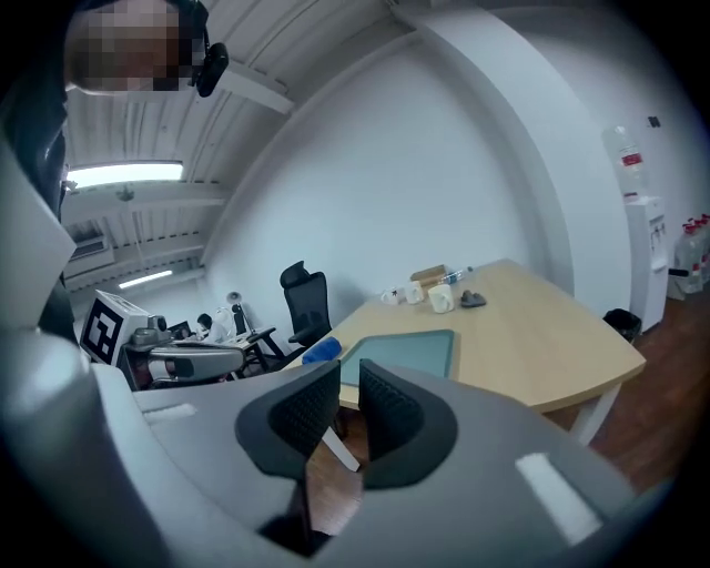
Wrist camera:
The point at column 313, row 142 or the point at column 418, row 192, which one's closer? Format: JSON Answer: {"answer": "point at column 418, row 192"}
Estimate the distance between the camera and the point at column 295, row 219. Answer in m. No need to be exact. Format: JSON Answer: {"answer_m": 1.6}
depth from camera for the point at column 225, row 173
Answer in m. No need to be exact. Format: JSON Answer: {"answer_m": 1.8}
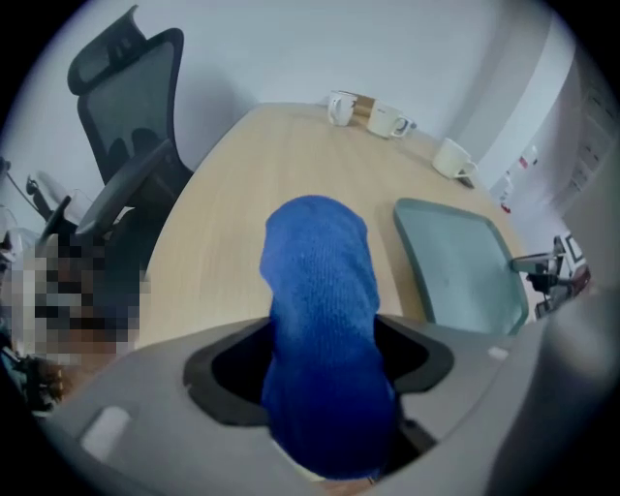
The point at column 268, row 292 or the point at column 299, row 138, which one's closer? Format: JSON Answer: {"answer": "point at column 268, row 292"}
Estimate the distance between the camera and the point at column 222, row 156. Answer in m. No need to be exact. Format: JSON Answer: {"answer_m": 0.2}
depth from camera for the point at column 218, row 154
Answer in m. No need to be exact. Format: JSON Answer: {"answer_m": 0.2}
